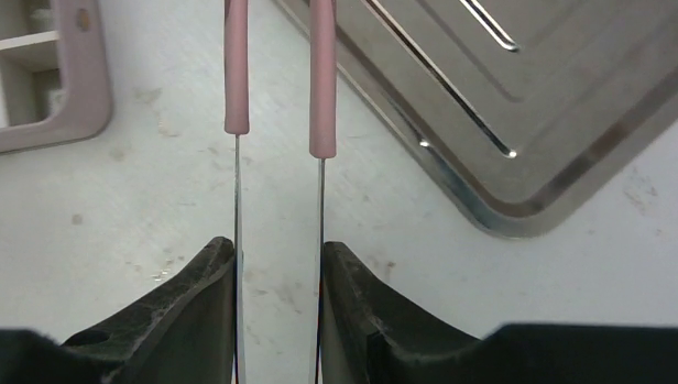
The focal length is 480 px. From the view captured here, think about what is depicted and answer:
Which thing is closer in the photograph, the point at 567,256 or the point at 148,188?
the point at 148,188

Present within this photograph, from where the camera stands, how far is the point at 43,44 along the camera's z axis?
227 mm

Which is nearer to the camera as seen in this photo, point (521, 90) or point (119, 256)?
point (119, 256)

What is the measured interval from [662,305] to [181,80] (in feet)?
1.047

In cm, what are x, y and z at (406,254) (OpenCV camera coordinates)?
(3.9, 3.8, 29.3)

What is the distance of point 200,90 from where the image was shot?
28.2 centimetres

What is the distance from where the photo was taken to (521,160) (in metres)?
0.298

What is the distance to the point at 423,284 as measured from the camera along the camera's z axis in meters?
0.293

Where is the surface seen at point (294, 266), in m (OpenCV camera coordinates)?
(-0.027, 0.045, 0.287)

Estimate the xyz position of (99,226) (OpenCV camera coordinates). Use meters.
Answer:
(-0.146, 0.021, 0.276)

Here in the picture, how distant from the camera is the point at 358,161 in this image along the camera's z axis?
290 mm

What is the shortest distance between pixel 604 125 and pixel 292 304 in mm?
215

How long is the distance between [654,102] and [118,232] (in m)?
0.330

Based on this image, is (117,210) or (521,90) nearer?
(117,210)

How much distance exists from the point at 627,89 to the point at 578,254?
4.06 inches

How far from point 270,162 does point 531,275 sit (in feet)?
0.559

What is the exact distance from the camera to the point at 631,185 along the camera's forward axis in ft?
0.999

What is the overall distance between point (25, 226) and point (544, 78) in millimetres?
327

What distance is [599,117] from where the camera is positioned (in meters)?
0.302

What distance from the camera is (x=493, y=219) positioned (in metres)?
0.294

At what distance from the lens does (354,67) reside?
0.288m
